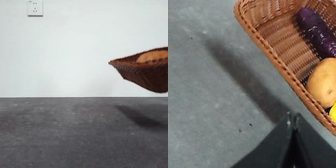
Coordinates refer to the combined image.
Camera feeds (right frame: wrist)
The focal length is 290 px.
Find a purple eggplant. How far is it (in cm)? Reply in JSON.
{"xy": [320, 34], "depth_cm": 59.3}
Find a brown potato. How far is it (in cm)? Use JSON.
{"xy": [327, 81], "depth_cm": 50.2}
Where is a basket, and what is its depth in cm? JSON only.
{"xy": [270, 19], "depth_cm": 58.3}
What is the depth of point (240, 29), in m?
0.714
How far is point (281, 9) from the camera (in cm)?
59.6
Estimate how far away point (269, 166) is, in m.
0.084
